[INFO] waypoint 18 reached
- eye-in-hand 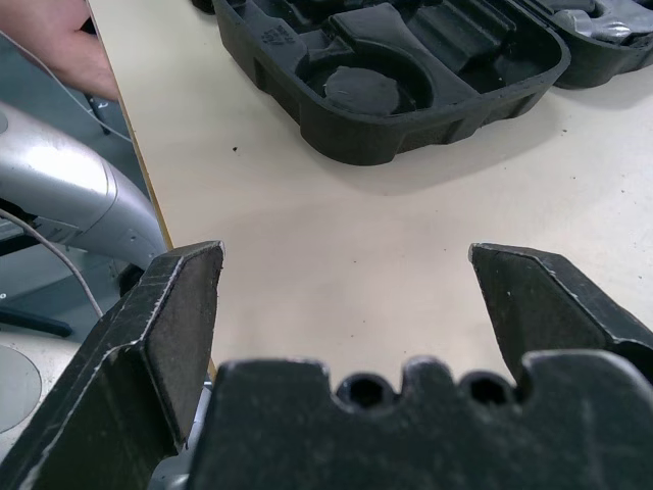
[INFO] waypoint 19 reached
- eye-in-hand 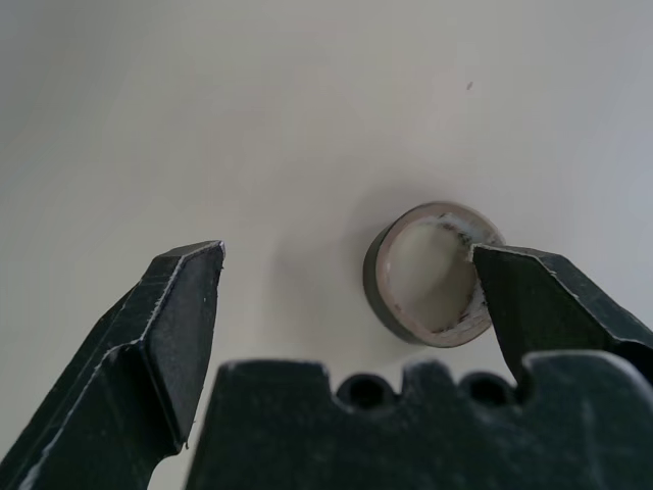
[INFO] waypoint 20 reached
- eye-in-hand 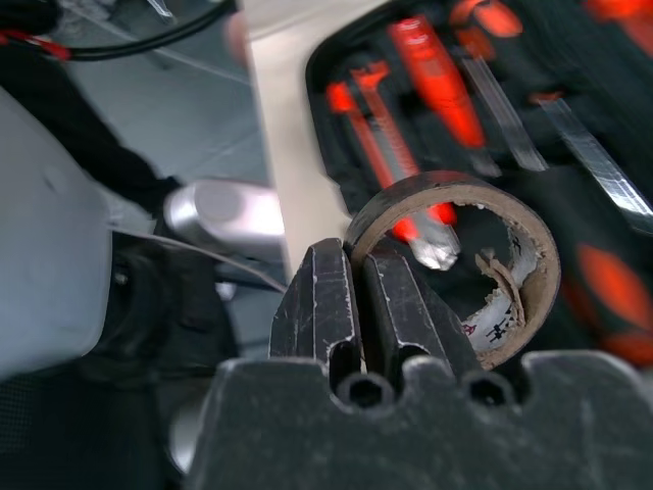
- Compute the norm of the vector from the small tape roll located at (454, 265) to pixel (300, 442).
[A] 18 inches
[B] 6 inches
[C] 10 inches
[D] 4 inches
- B
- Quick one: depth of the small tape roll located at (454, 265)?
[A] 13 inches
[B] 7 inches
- B
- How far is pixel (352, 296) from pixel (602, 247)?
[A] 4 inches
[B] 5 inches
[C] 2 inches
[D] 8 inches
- B
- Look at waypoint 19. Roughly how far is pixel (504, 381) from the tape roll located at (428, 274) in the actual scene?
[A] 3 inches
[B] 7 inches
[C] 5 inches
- A
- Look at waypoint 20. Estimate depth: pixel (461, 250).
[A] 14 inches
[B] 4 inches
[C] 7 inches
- C
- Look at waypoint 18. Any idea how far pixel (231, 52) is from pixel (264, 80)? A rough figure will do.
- 1 inch
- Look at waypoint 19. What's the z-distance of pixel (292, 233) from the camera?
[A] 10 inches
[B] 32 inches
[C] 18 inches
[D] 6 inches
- D
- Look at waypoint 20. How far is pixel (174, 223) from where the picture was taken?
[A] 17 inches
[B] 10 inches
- A
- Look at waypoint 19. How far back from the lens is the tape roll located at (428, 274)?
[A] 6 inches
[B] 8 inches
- A
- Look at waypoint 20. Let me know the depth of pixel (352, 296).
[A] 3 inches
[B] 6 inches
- A
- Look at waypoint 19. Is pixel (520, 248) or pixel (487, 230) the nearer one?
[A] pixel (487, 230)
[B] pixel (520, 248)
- B
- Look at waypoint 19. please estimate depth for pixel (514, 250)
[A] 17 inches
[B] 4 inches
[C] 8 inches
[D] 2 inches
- B
